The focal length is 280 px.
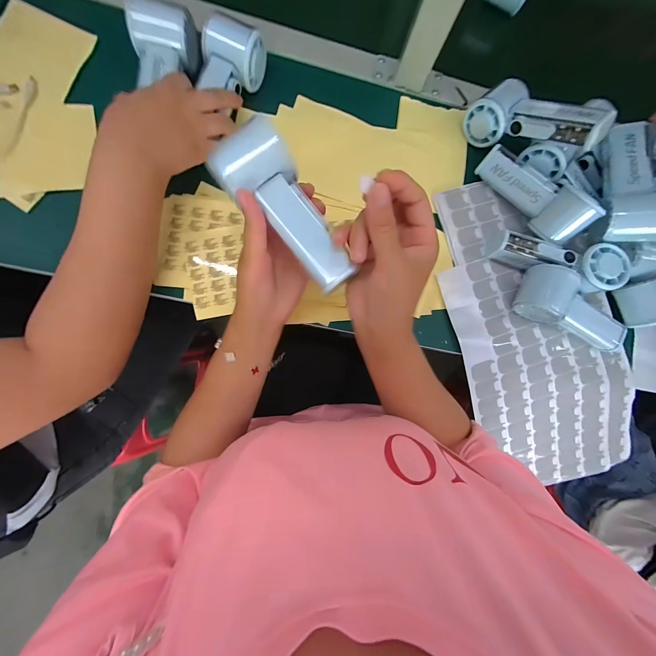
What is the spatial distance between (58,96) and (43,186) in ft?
0.362

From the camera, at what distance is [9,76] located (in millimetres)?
328

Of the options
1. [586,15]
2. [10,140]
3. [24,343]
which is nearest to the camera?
[24,343]

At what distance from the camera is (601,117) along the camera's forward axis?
0.302 metres

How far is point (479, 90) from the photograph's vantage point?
0.412 meters

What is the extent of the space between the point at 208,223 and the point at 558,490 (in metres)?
0.883

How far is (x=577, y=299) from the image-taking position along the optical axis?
1.124 ft

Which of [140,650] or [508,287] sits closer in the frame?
[140,650]

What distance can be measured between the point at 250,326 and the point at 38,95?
0.397 metres

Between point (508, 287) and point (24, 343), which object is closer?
point (24, 343)

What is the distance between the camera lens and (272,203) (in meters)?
0.231

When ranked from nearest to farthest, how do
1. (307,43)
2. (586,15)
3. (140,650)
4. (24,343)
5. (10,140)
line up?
(140,650)
(24,343)
(10,140)
(307,43)
(586,15)

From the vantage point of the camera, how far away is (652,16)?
2.738 ft

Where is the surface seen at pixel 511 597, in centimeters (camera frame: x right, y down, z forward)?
(10.3, 15.1, 15.7)

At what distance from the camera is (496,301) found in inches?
14.97

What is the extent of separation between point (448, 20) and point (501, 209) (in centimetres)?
22.4

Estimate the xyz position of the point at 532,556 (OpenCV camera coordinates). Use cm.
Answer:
(12.3, 13.8, 16.8)

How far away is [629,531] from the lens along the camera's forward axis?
503 millimetres

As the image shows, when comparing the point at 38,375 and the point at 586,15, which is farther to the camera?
the point at 586,15

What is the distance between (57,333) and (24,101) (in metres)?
0.314

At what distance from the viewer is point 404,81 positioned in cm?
38.0

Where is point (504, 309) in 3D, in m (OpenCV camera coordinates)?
(0.240, -0.025, 0.378)

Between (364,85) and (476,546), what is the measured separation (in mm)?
524
